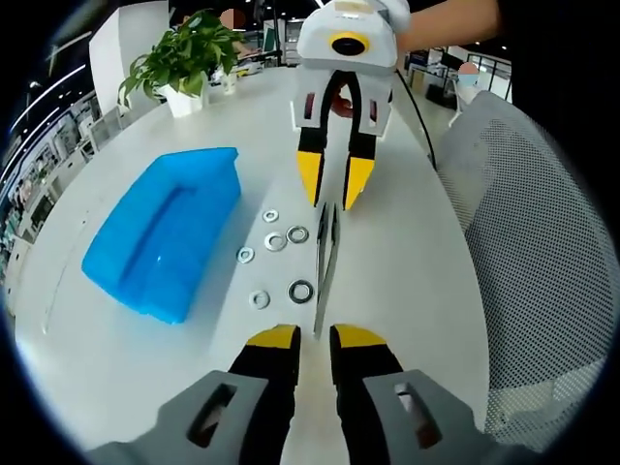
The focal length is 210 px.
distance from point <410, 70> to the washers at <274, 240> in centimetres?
547.2 centimeters
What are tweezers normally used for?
Picking up small objects
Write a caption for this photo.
Two grippers with yellow tips face each other over a white table with tweezers, metal rings and a blue bin.
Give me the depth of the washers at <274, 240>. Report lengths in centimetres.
17.3 centimeters
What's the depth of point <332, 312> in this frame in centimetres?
13.5 centimeters
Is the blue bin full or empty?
The blue bin looks mostly empty.
